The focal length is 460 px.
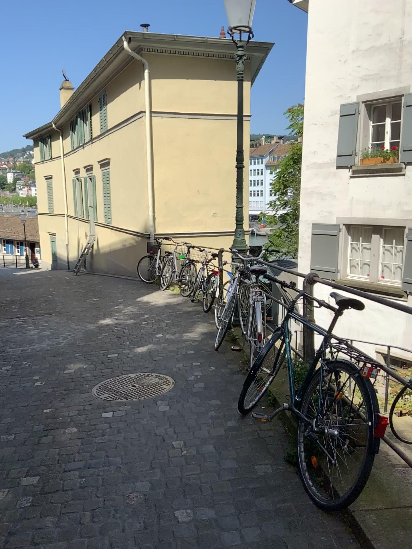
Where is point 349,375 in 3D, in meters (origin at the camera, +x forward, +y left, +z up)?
(2.27, -0.71, -0.51)

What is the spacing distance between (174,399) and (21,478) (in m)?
1.32

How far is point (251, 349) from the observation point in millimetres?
4371

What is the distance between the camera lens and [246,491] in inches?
93.0

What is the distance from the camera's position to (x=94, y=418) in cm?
335

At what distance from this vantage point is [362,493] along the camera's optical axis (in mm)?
2219

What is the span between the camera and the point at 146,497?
235 cm

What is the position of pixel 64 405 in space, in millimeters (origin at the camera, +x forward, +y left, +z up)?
(3635, 1129, -1050)

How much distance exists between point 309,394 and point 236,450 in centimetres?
59

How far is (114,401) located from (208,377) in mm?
905

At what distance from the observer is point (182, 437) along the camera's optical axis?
297 centimetres

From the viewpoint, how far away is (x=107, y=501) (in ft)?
7.65

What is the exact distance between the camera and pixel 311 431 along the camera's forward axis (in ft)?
8.15

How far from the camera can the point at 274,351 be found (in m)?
3.44

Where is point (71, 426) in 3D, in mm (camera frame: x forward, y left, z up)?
(3234, 959, -1086)

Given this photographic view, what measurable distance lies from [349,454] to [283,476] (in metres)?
0.39
